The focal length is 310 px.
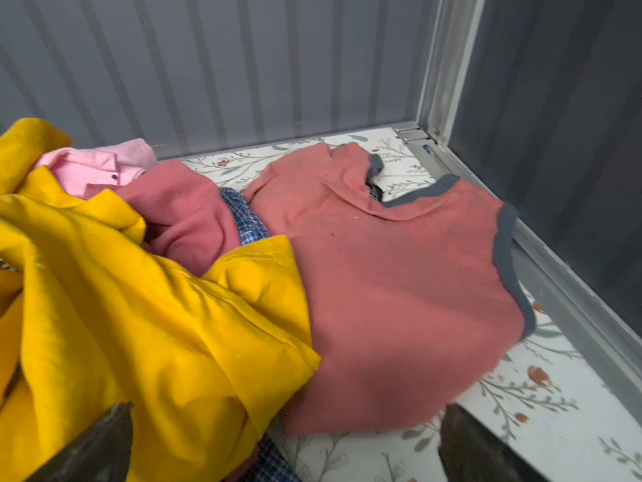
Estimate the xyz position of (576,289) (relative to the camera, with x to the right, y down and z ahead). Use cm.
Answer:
(21.7, 4.0, 29.3)

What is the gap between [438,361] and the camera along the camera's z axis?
0.19 m

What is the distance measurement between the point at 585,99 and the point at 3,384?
1.360 ft

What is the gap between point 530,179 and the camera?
0.35m

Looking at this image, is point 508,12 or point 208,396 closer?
point 208,396

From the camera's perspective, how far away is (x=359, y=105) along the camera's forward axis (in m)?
0.46

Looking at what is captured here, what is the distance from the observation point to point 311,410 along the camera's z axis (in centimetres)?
17.3

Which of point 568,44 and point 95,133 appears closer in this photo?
point 568,44

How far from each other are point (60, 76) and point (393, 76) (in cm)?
42.9

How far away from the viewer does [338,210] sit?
0.26m

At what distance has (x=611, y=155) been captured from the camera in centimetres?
27.2

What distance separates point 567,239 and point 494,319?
175mm

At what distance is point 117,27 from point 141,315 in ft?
1.19

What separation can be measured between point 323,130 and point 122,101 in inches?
10.91

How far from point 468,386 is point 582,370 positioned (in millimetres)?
77

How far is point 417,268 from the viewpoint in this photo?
0.24 metres

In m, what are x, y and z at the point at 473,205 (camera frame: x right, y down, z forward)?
(0.141, -0.031, 0.311)

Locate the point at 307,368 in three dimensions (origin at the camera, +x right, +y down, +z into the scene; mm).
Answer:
(-8, 58, 153)

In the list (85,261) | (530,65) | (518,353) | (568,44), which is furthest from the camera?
(530,65)

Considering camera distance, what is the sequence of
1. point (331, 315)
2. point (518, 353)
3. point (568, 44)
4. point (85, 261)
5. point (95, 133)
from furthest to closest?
point (95, 133)
point (568, 44)
point (518, 353)
point (331, 315)
point (85, 261)

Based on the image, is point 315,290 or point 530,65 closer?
point 315,290

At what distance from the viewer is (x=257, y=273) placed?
0.17m

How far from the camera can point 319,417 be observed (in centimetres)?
17.3
